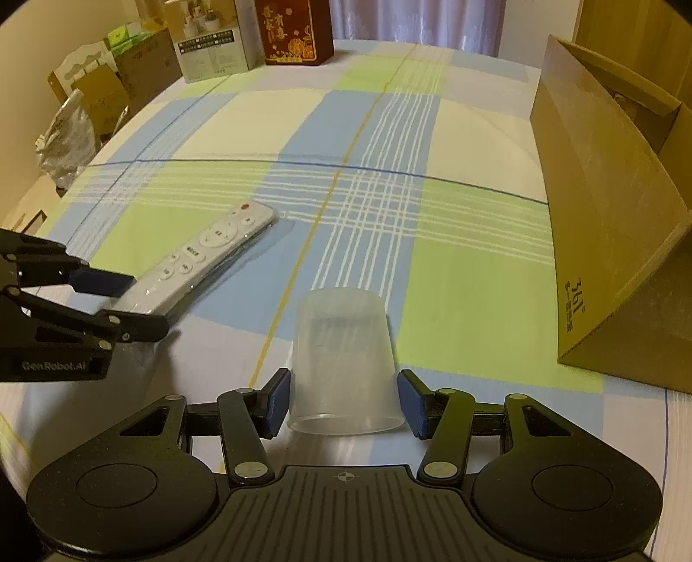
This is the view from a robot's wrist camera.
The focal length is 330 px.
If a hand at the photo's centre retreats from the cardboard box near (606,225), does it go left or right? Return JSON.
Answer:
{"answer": "left"}
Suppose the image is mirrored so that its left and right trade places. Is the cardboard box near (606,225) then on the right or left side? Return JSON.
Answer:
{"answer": "left"}
